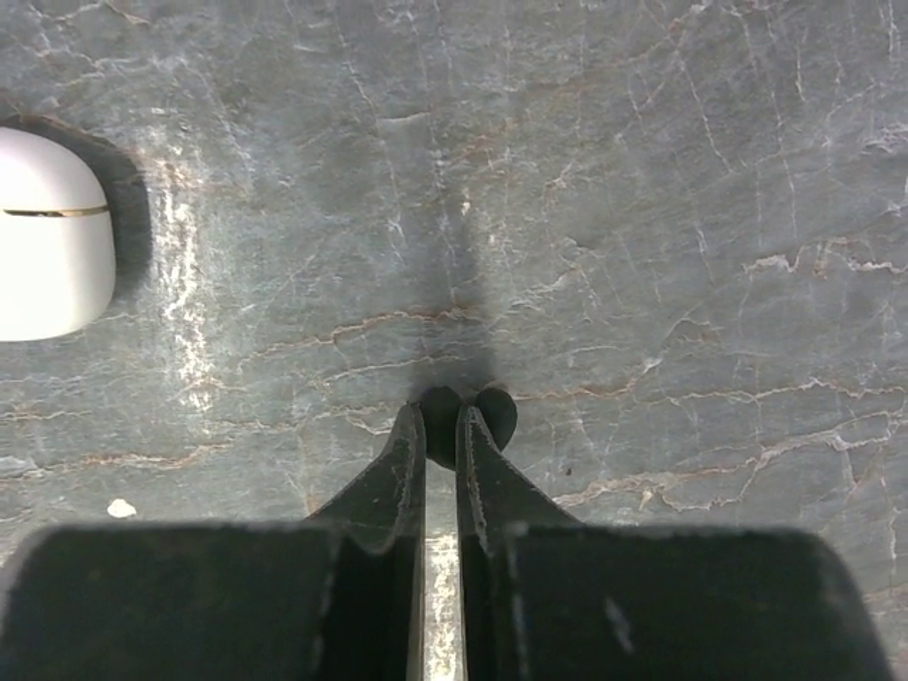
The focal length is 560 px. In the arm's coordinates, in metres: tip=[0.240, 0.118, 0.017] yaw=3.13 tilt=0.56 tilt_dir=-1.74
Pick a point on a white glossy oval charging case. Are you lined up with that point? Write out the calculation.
White glossy oval charging case: pixel (58, 266)
Spot straight below the gripper: (443, 412)
Offset right in the picture ≈ -0.081 m
Offset up in the picture ≈ 0.046 m
Picture right, in the arm's axes = (cos(yaw), sin(yaw)) = (cos(3.13), sin(3.13)) = (-1.000, 0.012)
Picture up, in the arm's axes = (-sin(yaw), cos(yaw)) = (-0.012, -1.000)
Move = offset right × picture right + offset up × picture up = -0.081 × (-1.000, 0.012) + 0.046 × (-0.012, -1.000) = (0.080, -0.047) m
Goal = tip + move = (0.240, 0.118) + (0.080, -0.047) = (0.320, 0.071) m
Distance to move = √(0.080² + (-0.047)²) = 0.093 m
Lined up (within 0.02 m)? 0.093 ≥ 0.02, so no
